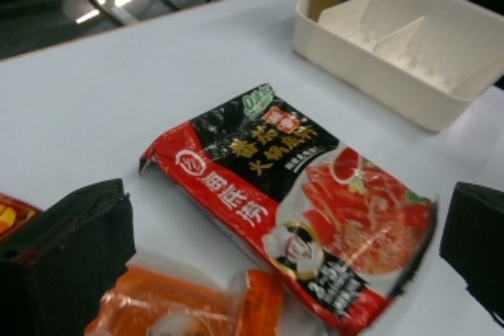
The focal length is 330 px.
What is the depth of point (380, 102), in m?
0.378
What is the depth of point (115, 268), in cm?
8.0
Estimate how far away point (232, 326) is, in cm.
18.5
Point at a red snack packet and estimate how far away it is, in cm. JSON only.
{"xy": [321, 215], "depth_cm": 22.6}
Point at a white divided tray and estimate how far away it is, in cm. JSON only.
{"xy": [423, 52], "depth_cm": 42.7}
